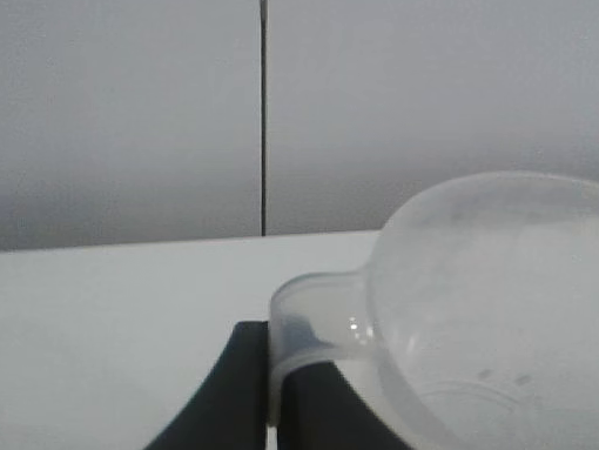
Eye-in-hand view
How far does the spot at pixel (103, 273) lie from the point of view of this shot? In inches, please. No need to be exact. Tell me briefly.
Seen from the camera, the spot at pixel (103, 273) lies at a depth of 18 inches.
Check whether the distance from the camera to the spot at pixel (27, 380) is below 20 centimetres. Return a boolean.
False
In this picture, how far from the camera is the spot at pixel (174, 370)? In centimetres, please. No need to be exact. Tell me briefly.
The spot at pixel (174, 370) appears at a camera distance of 37 centimetres.
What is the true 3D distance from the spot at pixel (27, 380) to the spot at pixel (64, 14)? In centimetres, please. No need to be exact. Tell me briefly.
The spot at pixel (27, 380) and the spot at pixel (64, 14) are 26 centimetres apart.
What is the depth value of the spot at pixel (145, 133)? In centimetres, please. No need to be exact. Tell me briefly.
The range from the camera to the spot at pixel (145, 133) is 52 centimetres.
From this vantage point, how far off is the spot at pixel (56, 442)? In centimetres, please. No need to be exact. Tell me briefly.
The z-distance from the camera to the spot at pixel (56, 442) is 33 centimetres.
